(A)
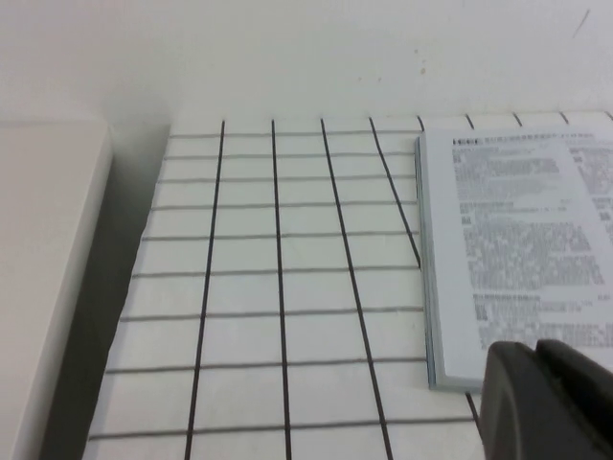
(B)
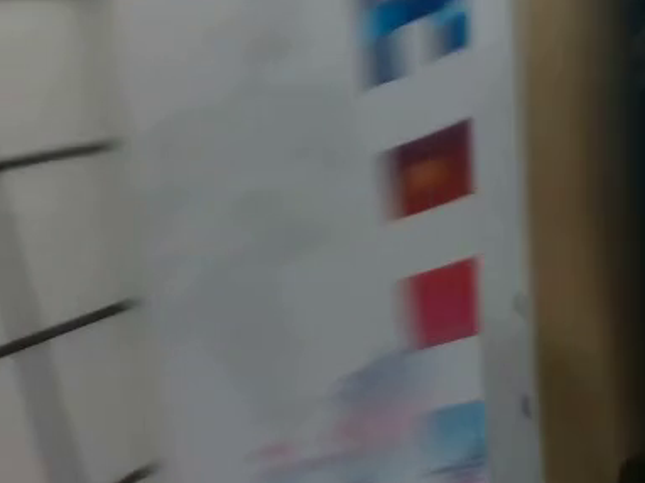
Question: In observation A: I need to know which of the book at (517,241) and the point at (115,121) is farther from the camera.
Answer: The point at (115,121)

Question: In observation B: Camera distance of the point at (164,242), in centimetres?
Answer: ~30.6 cm

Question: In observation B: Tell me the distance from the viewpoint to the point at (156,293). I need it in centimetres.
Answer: ~30.0 cm

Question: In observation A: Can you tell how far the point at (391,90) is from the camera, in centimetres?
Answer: ~61.1 cm

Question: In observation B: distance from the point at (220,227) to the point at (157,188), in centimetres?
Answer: ~2.5 cm

